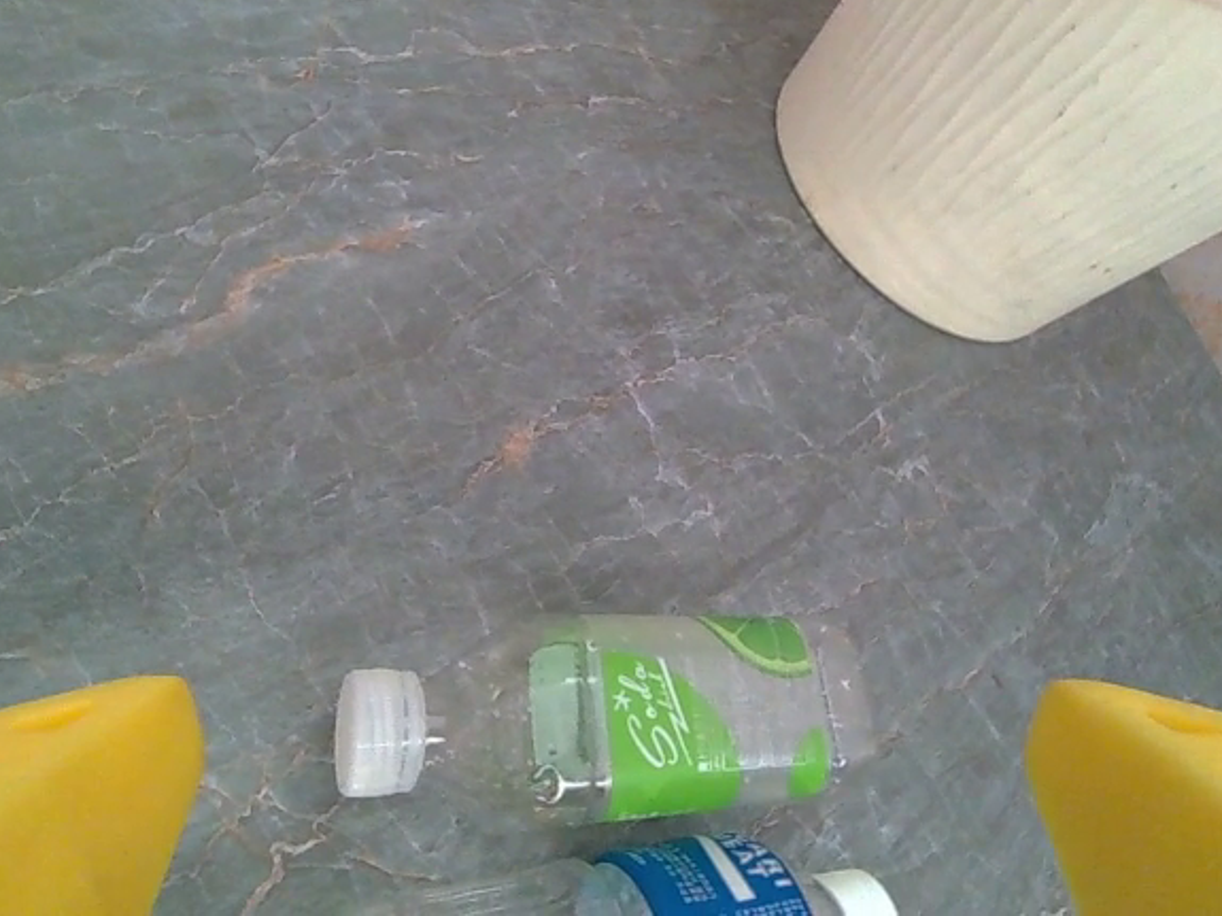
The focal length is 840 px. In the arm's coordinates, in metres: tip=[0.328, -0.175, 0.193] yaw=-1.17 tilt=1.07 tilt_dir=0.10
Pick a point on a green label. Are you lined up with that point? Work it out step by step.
Green label: at (670, 747)
Spot straight below the gripper: (323, 834)
Error right in the image ~ 0.079 m
Error up in the image ~ 0.020 m
Image right, in the arm's axes = (cos(yaw), sin(yaw)) = (cos(-1.17), sin(-1.17)) = (0.390, -0.921)
Image up, in the arm's axes = (-sin(yaw), cos(yaw)) = (0.921, 0.390)
Move = error right * image right + error up * image up = 0.079 * (0.390, -0.921) + 0.020 * (0.921, 0.390) = (0.049, -0.065) m
Goal = tip + move = (0.328, -0.175) + (0.049, -0.065) = (0.377, -0.240) m
Length of the move = sqrt(0.049**2 + (-0.065)**2) = 0.081 m
Lined up (within 0.02 m)? 0.081 >= 0.02, so no
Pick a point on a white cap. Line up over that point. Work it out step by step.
White cap: at (383, 715)
Spot straight below the gripper: (323, 834)
Error right in the image ~ 0.003 m
Error up in the image ~ 0.025 m
Image right, in the arm's axes = (cos(yaw), sin(yaw)) = (cos(-1.17), sin(-1.17)) = (0.390, -0.921)
Image up, in the arm's axes = (-sin(yaw), cos(yaw)) = (0.921, 0.390)
Move = error right * image right + error up * image up = 0.003 * (0.390, -0.921) + 0.025 * (0.921, 0.390) = (0.024, 0.007) m
Goal = tip + move = (0.328, -0.175) + (0.024, 0.007) = (0.352, -0.168) m
Length of the move = sqrt(0.024**2 + 0.007**2) = 0.025 m
Lined up before the move (within 0.02 m)? 0.025 >= 0.02, so no
